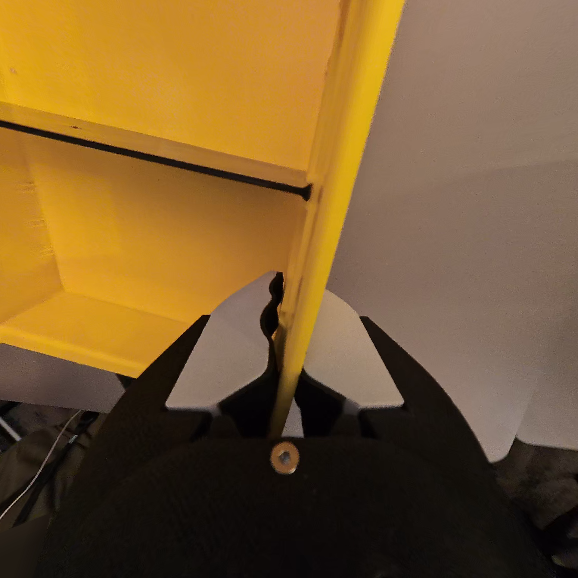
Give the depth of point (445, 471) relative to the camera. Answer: About 5.1 centimetres.
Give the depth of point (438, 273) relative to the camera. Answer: About 18.2 centimetres.
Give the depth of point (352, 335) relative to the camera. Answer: About 8.7 centimetres.
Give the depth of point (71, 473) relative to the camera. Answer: About 41.1 centimetres.
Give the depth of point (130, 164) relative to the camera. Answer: About 15.1 centimetres.
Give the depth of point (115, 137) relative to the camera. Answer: About 11.8 centimetres.
